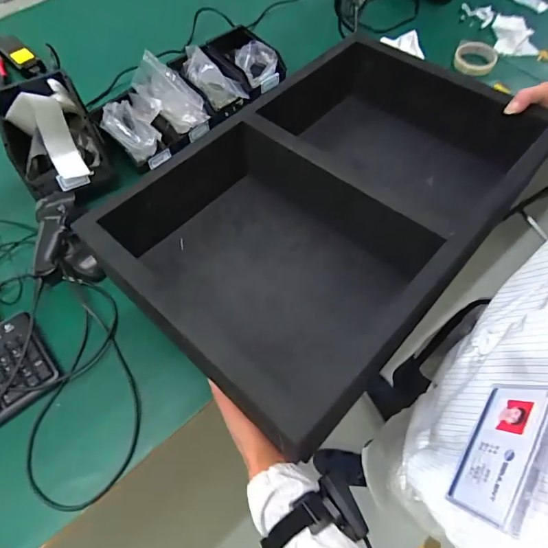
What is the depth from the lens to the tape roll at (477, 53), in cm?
95.6
